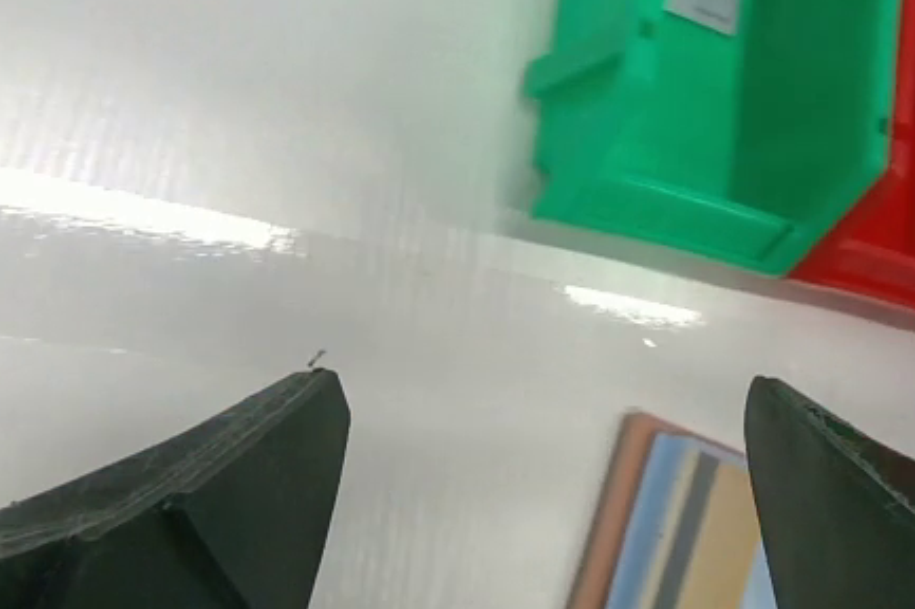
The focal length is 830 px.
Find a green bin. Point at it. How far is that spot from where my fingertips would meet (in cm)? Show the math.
Where the fingertips would meet: at (537, 377), depth ≈ 15.0 cm
Green bin: at (715, 77), depth ≈ 37.6 cm
Forward = object depth - fingertip depth = 37.6 - 15.0 = 22.6 cm
Right of the fingertips ≈ 7.3 cm
Down from the fingertips ≈ -11.1 cm
Total distance = √(forward² + right² + down²) = √(22.6² + 7.3² + (-11.1)²) = 26.2 cm
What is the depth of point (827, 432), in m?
0.11
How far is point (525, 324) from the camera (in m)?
0.32
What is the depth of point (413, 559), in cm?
30.0
